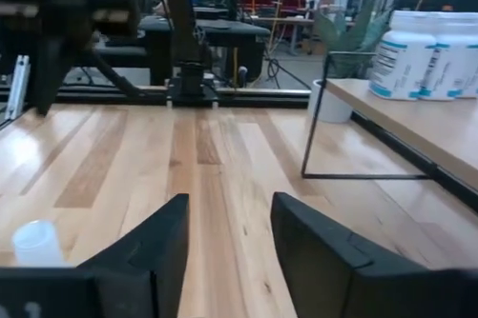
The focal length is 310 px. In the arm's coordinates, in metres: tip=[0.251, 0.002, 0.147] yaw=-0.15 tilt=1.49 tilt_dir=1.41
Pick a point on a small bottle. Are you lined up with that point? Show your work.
Small bottle: at (405, 51)
Going straight down, the gripper lands: below the picture
Gap right in the picture: about 0.186 m
Gap up in the picture: about 0.221 m
Picture right, in the arm's axes = (cos(yaw), sin(yaw)) = (cos(-0.15), sin(-0.15)) = (0.989, -0.149)
Picture up, in the arm's axes = (-sin(yaw), cos(yaw)) = (0.149, 0.989)
Move = gap right * picture right + gap up * picture up = 0.186 * (0.989, -0.149) + 0.221 * (0.149, 0.989) = (0.217, 0.191) m
Goal = tip + move = (0.251, 0.002) + (0.217, 0.191) = (0.468, 0.193) m
Length of the move = sqrt(0.217^2 + 0.191^2) = 0.289 m
Lined up (within 0.02 m)? 0.289 >= 0.02, so no
